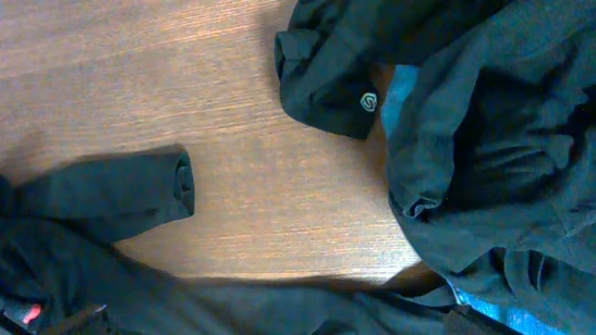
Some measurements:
What is the depth of the black garment located at (x=24, y=237) relative to the dark fabric located at (x=511, y=139), as seen from the camera: closer or farther? Return JSON. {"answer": "farther"}
If the robot picked up the black garment located at (x=24, y=237), which horizontal direction would it need to carry it to reach the dark fabric located at (x=511, y=139)? Return JSON. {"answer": "right"}
Toward the dark fabric located at (x=511, y=139), does the black garment located at (x=24, y=237) need to move up or down in the image? Return JSON. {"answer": "up"}
